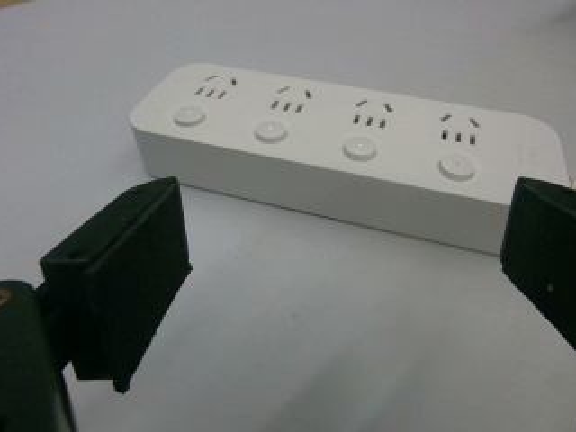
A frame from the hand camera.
<question>Find the depth of the point at <9, 24>.</question>
<answer>approximately 35.4 centimeters</answer>
<question>Which is at less depth: the point at <62, 324> or the point at <179, 240>?</question>
<answer>the point at <62, 324></answer>
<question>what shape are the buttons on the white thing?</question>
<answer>the buttons are round.</answer>
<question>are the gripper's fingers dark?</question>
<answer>yes, the gripper's fingers are black or very dark.</answer>
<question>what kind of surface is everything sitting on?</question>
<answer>it's a plain, smooth, pale whitish-grey surface.</answer>
<question>Taking 10 centimeters as the threshold, is the power strip at <341, 148> beyond it from the camera? Yes or no?</question>
<answer>yes</answer>
<question>How far is the point at <270, 323> away from the point at <9, 24>?</question>
<answer>approximately 37.1 centimeters</answer>
